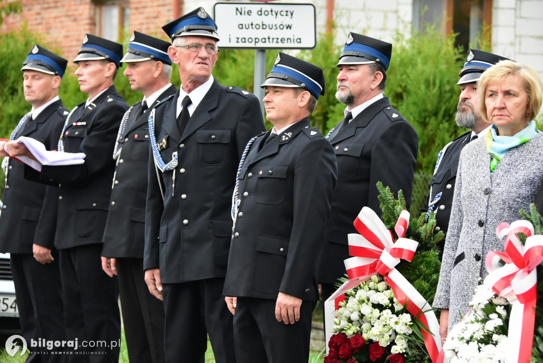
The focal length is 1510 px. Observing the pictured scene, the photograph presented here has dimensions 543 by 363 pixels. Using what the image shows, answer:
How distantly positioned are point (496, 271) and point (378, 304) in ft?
4.49

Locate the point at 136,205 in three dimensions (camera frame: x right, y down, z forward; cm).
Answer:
(-93, 16, 1039)

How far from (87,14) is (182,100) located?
17471 mm

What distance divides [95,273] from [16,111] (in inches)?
377

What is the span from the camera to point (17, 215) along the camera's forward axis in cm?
1216

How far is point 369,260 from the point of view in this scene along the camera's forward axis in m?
7.68

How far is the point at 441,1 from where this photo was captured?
22837 mm

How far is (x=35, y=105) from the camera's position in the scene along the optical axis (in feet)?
42.2

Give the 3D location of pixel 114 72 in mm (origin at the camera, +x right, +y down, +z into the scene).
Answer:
(-1264, -876, 12172)

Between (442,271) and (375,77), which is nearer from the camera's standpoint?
(442,271)

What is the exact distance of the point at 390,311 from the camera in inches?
288

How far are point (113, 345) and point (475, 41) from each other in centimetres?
723

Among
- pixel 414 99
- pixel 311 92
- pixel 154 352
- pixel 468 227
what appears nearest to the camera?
pixel 468 227

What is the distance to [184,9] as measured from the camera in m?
23.2

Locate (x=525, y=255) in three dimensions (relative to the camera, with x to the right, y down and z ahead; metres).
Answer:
(1.01, 0.29, 5.99)

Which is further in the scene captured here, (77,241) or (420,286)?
(77,241)

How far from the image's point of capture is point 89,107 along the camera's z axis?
11.7m

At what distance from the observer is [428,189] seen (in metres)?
13.4

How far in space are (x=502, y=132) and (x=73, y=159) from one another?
467 cm

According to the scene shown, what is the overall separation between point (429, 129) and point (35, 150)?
4.47 meters

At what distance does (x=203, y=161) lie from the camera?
8.92m

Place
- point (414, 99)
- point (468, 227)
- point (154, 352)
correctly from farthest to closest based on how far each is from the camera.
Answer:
point (414, 99) → point (154, 352) → point (468, 227)

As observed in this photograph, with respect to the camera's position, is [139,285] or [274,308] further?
[139,285]
